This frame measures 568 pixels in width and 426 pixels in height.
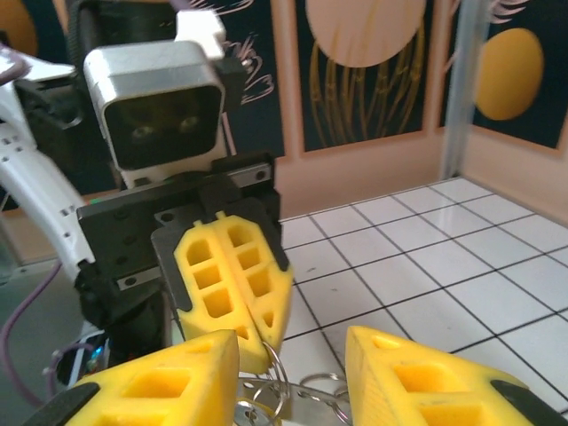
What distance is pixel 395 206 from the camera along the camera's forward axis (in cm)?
75.6

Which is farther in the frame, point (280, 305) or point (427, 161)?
point (427, 161)

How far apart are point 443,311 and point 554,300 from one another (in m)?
0.156

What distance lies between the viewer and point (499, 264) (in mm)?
560

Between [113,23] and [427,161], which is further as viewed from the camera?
[427,161]

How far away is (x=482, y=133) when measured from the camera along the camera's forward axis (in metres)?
0.814

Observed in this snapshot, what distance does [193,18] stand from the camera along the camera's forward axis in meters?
0.140

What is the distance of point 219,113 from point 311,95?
63.5 centimetres

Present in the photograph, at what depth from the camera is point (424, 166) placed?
89.5 centimetres

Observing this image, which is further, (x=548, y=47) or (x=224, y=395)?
(x=548, y=47)

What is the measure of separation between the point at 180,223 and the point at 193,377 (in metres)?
0.095

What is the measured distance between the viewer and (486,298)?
0.498 m

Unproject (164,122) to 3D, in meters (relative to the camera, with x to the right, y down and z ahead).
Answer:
(-0.043, -0.034, 0.125)

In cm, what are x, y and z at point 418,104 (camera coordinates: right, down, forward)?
(31.5, -26.3, 81.4)

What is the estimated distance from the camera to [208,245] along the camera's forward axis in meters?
0.149

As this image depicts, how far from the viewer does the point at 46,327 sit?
52.8 cm

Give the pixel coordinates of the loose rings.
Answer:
(306, 390)

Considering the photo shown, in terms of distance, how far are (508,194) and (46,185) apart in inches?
33.65
